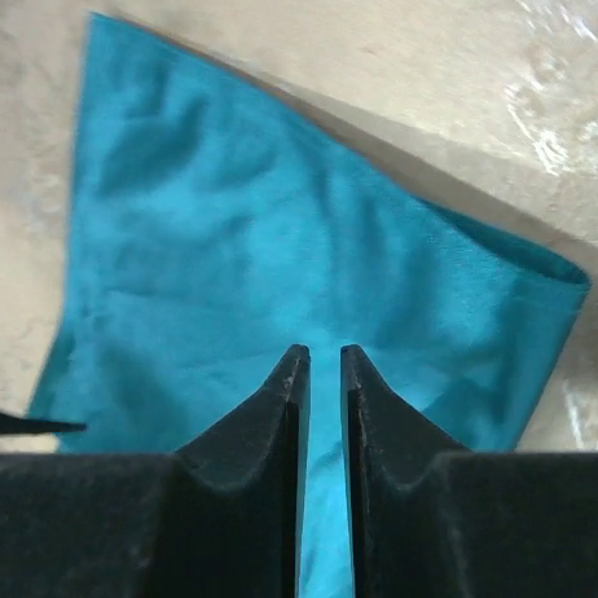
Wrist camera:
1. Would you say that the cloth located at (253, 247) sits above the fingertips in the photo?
yes
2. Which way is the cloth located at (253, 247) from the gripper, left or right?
left
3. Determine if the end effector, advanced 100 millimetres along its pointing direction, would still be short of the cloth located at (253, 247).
no
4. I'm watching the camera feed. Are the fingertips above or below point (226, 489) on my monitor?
above
